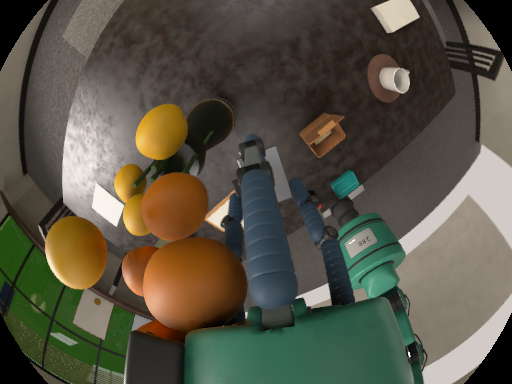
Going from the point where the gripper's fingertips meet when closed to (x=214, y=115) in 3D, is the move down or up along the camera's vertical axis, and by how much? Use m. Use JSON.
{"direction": "up", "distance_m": 0.149}

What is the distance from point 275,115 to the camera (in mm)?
495

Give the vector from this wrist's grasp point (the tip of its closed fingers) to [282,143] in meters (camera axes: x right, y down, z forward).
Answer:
(0.082, -0.152, 0.376)

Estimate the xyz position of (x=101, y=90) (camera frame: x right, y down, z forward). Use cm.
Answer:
(-57.2, -37.5, 36.2)

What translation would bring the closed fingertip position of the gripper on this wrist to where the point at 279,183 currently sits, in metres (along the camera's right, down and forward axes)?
(0.018, 0.001, 0.007)

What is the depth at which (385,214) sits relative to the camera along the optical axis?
75.45 inches

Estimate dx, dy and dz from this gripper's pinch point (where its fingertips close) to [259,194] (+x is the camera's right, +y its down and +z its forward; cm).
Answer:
(-0.5, 1.1, -10.7)

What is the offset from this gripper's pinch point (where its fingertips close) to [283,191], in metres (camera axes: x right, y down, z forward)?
(0.023, 0.010, 0.009)

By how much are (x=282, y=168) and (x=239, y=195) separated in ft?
0.180

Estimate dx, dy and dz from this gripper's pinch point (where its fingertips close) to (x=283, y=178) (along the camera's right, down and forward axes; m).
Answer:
(0.023, -0.004, 0.005)

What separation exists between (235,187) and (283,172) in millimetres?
54

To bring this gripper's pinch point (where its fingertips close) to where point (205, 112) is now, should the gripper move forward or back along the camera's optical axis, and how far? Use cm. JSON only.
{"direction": "forward", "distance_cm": 13.9}

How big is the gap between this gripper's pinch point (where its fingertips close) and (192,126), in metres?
0.179

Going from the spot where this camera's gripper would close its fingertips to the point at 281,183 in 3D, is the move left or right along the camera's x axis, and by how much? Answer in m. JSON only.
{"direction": "right", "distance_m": 0.021}

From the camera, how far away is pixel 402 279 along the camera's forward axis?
268.2 cm

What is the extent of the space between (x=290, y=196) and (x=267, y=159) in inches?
1.89

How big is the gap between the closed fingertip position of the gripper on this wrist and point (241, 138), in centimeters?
39.9

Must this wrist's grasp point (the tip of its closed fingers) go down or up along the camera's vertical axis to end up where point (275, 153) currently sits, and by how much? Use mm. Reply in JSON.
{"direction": "up", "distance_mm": 30}

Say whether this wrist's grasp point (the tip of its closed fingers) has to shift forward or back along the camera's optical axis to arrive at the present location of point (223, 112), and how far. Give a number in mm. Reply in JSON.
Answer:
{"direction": "forward", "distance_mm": 184}

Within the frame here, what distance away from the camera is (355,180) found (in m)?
0.646
